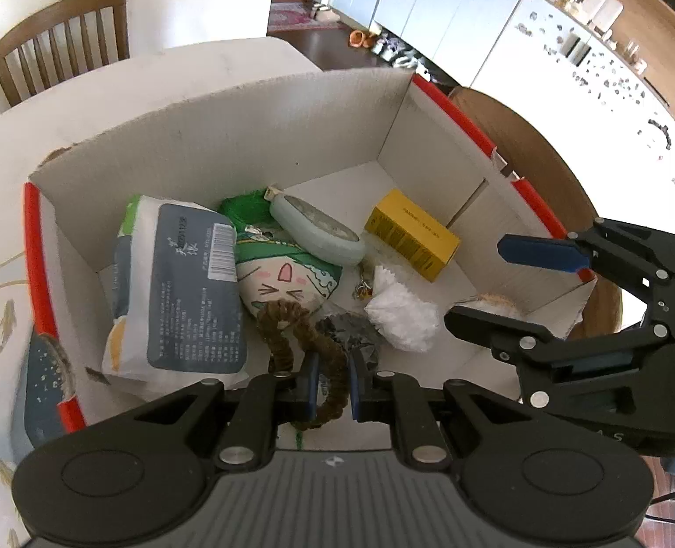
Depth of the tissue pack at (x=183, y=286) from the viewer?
About 15.4 centimeters.
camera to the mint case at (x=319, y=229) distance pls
19.8 centimeters, roughly.
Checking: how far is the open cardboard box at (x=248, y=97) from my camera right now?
Maybe 16.8 centimeters.
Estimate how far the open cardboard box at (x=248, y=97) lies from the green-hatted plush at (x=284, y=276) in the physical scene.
They're about 10.9 centimeters apart.
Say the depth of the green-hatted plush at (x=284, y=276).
About 18.6 centimeters from the camera.
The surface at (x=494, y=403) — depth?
Around 7.9 centimeters.
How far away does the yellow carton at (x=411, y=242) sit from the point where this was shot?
It's 24.0 centimeters away.
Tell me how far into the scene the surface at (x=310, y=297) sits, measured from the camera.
Looks like 19.2 centimeters.
